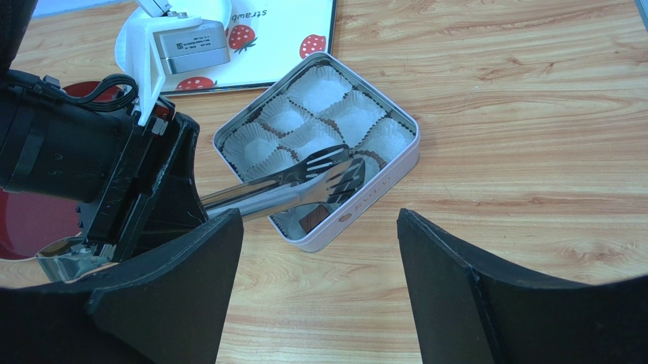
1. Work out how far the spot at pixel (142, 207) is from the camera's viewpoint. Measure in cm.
19.6 centimeters
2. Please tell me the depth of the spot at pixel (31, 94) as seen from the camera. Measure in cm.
16.4 centimeters
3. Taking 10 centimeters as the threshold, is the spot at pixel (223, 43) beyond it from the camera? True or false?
true
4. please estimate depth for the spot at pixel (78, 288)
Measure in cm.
6.1 centimeters
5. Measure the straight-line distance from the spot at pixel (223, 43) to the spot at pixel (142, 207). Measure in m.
0.109 meters
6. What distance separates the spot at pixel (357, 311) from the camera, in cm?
33.6 centimeters
